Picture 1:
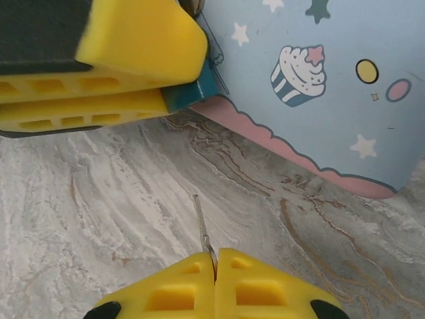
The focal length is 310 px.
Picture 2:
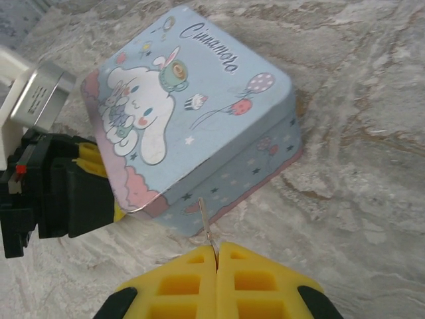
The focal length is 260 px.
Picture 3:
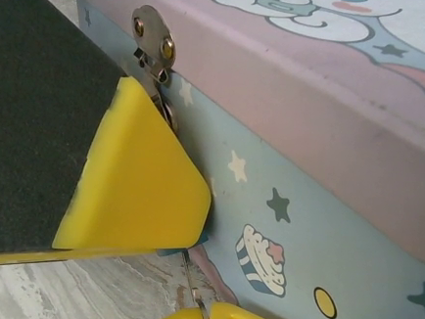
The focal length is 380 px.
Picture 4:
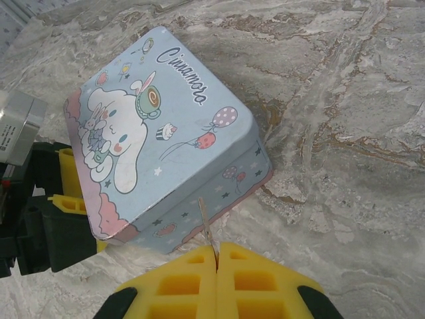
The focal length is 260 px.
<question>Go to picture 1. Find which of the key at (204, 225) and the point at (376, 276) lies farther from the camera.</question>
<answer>the key at (204, 225)</answer>
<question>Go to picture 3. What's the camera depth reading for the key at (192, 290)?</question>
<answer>approx. 0.164 m</answer>
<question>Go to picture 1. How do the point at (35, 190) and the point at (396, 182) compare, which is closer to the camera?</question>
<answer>the point at (396, 182)</answer>
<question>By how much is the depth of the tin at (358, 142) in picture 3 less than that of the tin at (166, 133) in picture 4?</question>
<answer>0.112 m</answer>
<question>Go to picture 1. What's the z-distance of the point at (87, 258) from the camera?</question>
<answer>approx. 0.166 m</answer>
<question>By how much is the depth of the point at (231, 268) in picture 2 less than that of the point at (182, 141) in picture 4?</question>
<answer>0.089 m</answer>
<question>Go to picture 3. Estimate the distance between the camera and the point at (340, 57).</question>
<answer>approx. 0.065 m</answer>
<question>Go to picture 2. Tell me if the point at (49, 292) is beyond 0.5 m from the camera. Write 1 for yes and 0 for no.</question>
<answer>0</answer>
